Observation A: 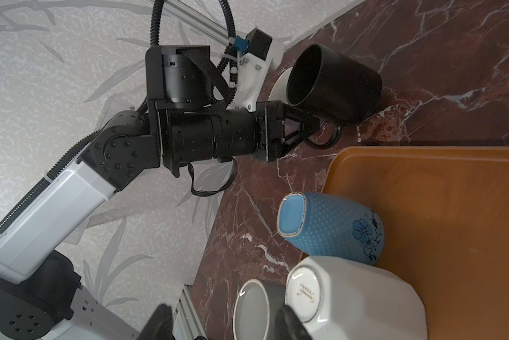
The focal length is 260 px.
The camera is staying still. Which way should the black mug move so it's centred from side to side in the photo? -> left
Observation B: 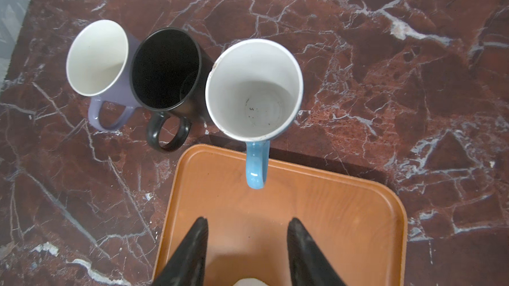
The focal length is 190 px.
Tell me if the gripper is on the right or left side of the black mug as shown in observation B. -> right
